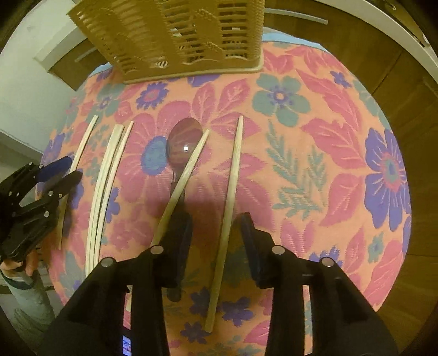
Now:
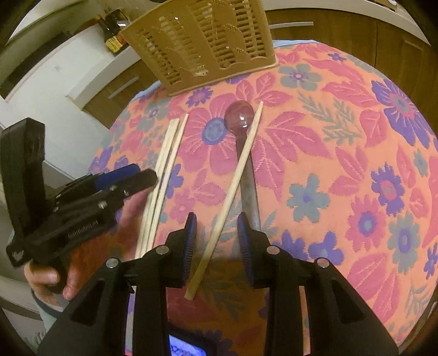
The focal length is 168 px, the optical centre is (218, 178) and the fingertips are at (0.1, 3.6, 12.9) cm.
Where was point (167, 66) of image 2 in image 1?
[120, 52]
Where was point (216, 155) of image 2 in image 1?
[151, 191]
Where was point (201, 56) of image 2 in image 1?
[161, 45]
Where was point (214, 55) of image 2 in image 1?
[177, 46]
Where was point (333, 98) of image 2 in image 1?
[311, 146]
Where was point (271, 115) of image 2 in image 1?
[223, 153]
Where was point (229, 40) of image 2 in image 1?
[200, 31]
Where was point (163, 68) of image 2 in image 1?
[114, 54]
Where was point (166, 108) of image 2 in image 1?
[116, 100]
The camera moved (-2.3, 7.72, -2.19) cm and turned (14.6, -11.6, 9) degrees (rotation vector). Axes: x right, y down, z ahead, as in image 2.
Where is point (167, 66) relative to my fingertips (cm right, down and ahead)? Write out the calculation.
In image 1: (120, 52)
Lens distortion: significant, but it mostly cancels in the depth
With the camera's turn undone = (120, 52) rotated by (-14.6, 11.6, -9) degrees = (159, 127)
Parallax in y = 127 - 66 = 61 px
Pixels from centre = 127 - 178 = -51 px
Depth = (focal length · move down - pixels from centre · move ahead) / parallax = (168 · 7.72 - (-51) · (-2.19)) / 61 = (1296.96 - 111.69) / 61 = 1185.27 / 61 = 19.4 cm
Right of the camera ≈ -7.2 cm
Down from the camera ≈ -16.0 cm
Offset = (right, down, depth) - fingertips = (-7.2, -16.0, 19.4) - (0.1, 3.6, 12.9) = (-7.3, -19.6, 6.5) cm
Is that point where the fingertips would close? no
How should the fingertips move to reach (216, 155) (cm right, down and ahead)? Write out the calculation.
In image 1: (151, 191)
Lens distortion: small
With the camera's turn undone = (151, 191) rotated by (-14.6, 11.6, -9) degrees = (191, 242)
Parallax in y = 242 - 155 = 87 px
Pixels from centre = 242 - 178 = 64 px
Depth = (focal length · move down - pixels from centre · move ahead) / parallax = (168 · 7.72 - 64 · (-2.19)) / 87 = (1296.96 - (-140.16)) / 87 = 1437.12 / 87 = 16.5 cm
Right of the camera = (x - centre x) · depth / focal length = (216 - 218) · 16.5 / 168 = -0.2 cm
Down from the camera = (y - centre y) · depth / focal length = (155 - 178) · 16.5 / 168 = -2.3 cm
Offset = (right, down, depth) - fingertips = (-0.2, -2.3, 16.5) - (0.1, 3.6, 12.9) = (-0.3, -5.9, 3.6) cm
Is that point where the fingertips would close? no
